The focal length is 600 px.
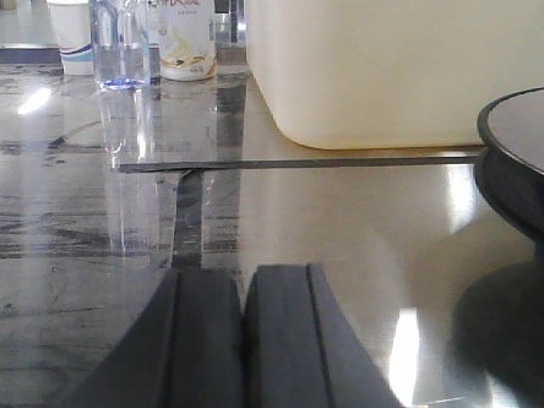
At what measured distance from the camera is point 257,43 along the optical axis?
0.549 m

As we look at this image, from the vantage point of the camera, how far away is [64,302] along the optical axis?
0.279 m

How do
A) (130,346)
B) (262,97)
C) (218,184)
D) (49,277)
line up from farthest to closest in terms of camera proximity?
(262,97), (218,184), (49,277), (130,346)

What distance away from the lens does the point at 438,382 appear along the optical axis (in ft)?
0.788

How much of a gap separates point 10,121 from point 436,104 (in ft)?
1.168

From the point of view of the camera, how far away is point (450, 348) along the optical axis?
26.0 cm

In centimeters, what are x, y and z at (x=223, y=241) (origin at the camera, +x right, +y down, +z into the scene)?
(-2.7, 2.1, 33.5)

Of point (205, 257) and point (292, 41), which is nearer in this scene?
point (205, 257)

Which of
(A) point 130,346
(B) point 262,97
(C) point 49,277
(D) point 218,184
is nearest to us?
(A) point 130,346

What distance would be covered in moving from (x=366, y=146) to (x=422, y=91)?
0.057 metres

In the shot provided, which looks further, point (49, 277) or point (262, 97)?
point (262, 97)

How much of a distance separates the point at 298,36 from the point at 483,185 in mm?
191

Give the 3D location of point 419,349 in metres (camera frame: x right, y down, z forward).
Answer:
(0.060, 0.059, 0.258)

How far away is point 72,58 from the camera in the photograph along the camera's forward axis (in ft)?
2.190

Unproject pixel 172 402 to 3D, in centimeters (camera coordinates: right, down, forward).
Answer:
(-1.3, 2.5, 7.8)

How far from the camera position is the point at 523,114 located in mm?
321

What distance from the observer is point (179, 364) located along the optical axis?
3.35 inches

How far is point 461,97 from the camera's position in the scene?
17.52 inches

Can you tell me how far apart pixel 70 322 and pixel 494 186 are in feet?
0.643

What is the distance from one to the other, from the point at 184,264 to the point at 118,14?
36.6 centimetres

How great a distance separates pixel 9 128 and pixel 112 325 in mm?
308

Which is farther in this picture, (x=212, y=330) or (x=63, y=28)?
(x=63, y=28)

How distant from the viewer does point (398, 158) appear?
0.454 metres
